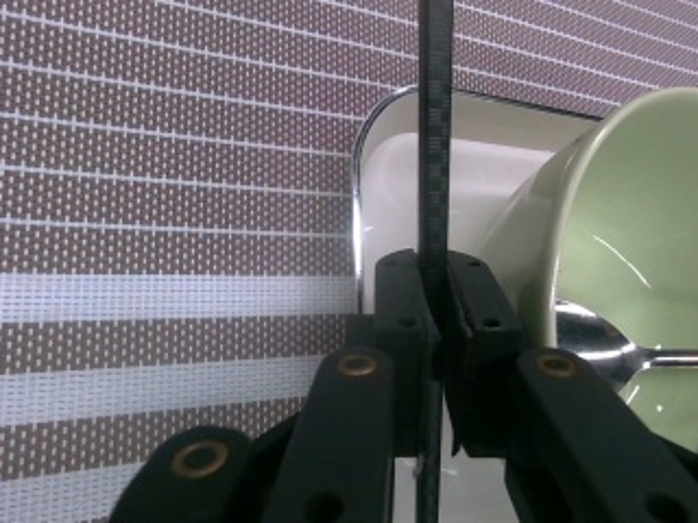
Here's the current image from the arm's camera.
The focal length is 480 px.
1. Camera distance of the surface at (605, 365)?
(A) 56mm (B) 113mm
B
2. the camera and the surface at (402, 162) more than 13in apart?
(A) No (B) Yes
A
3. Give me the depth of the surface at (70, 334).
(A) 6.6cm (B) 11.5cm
B
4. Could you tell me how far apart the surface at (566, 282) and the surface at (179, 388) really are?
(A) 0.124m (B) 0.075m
A
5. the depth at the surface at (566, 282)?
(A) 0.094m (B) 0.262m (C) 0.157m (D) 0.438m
C
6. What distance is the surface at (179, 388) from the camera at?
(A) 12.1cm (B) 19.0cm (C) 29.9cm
A
